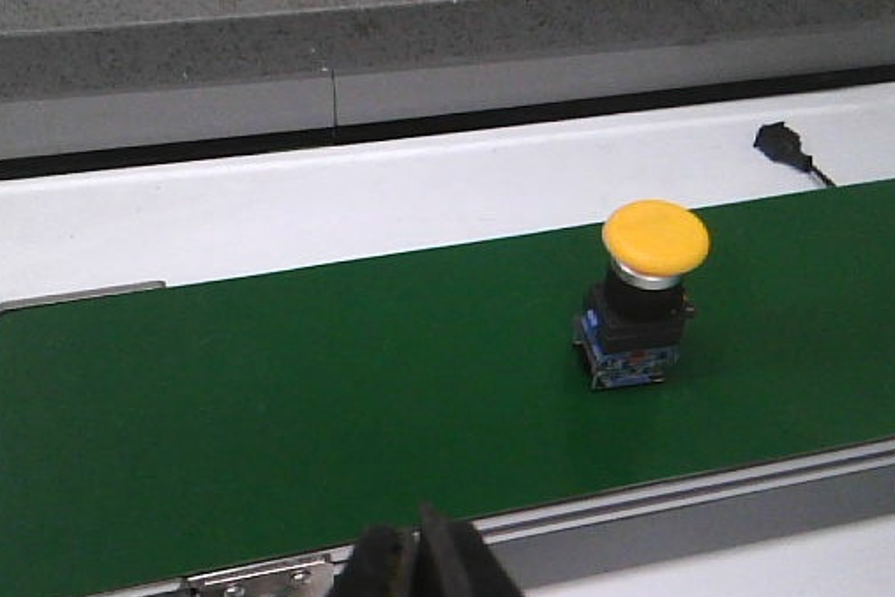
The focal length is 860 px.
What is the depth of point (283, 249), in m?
0.516
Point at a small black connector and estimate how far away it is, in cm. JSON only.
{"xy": [777, 140], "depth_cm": 56.6}
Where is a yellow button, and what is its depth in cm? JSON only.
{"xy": [655, 237], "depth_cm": 31.4}
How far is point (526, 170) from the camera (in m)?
0.563
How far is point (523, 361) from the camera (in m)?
0.374
